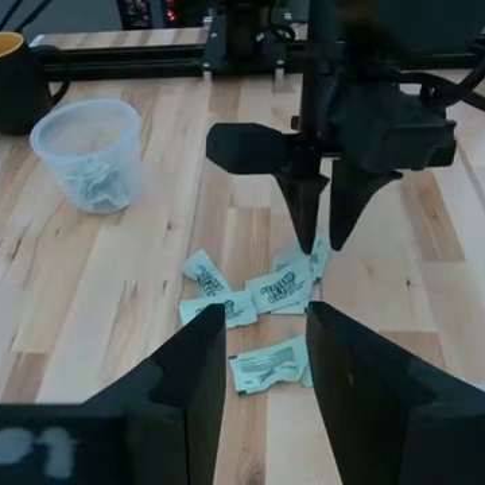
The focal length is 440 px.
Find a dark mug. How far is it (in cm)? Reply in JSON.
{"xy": [7, 99], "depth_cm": 53.5}
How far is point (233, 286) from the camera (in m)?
0.390
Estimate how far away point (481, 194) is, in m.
0.453
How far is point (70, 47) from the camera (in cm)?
75.1
